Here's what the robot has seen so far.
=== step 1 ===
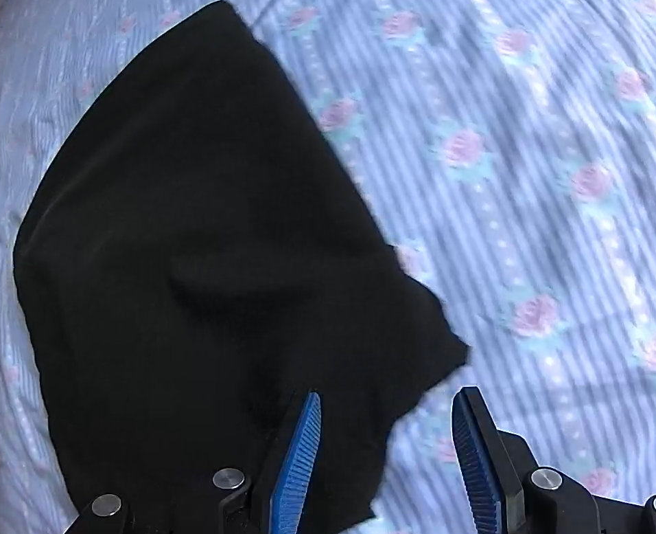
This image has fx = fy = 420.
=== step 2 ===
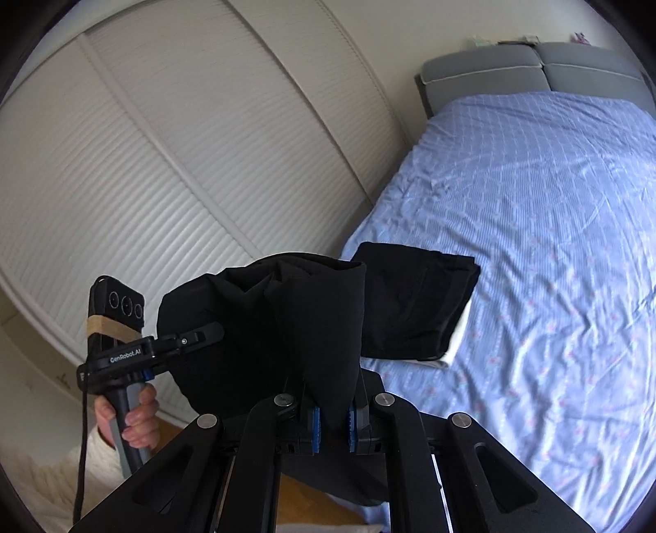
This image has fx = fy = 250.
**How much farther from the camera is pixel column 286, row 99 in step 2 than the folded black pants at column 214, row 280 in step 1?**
97 centimetres

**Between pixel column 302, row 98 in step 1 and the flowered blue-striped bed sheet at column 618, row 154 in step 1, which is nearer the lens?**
The flowered blue-striped bed sheet at column 618, row 154 in step 1

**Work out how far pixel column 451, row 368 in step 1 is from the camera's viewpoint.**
~18 centimetres

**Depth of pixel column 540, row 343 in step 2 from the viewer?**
~32 centimetres

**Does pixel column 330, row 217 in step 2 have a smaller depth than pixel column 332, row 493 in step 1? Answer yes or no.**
No

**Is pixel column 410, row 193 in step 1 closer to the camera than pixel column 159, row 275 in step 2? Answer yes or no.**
Yes

